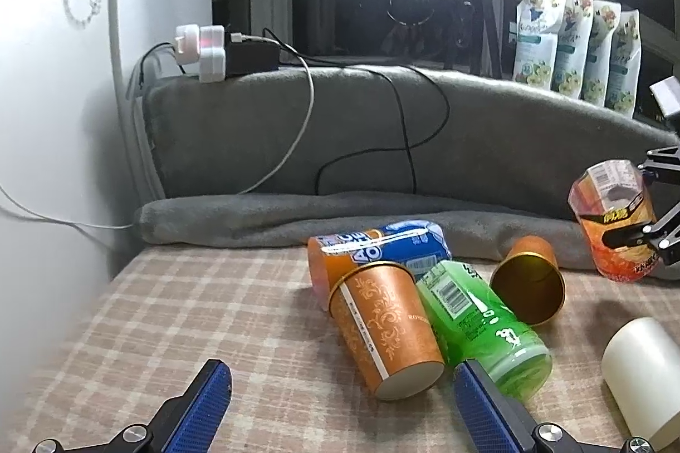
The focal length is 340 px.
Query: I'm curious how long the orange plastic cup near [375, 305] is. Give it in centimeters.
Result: 9.9 cm
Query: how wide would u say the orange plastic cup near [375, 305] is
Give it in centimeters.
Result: 5.7 cm
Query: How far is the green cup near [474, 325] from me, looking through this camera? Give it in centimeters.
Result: 21.9 cm
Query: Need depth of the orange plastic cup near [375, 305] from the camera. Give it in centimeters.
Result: 23.1 cm
